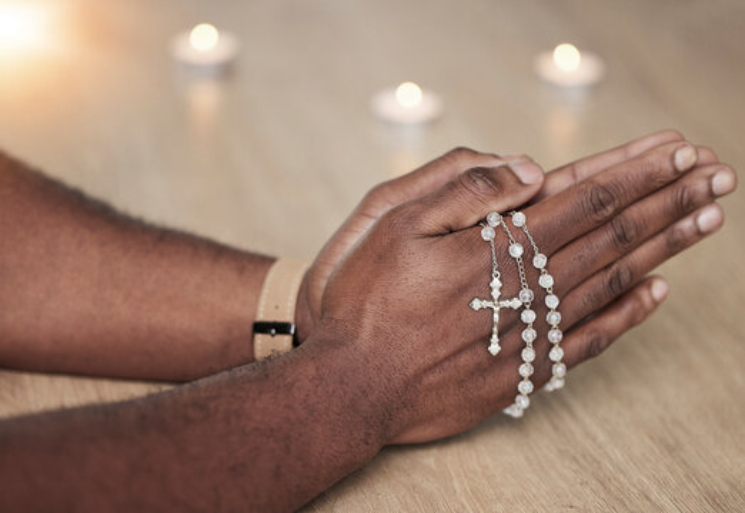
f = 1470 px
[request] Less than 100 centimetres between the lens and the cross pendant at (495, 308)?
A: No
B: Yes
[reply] B
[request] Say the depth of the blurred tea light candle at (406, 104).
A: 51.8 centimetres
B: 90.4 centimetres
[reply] B
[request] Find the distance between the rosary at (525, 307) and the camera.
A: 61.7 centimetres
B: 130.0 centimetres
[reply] A
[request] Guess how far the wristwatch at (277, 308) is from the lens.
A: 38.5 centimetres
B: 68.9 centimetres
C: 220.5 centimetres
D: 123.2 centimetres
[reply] B
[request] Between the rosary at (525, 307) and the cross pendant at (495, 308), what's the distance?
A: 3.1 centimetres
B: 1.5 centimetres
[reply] B
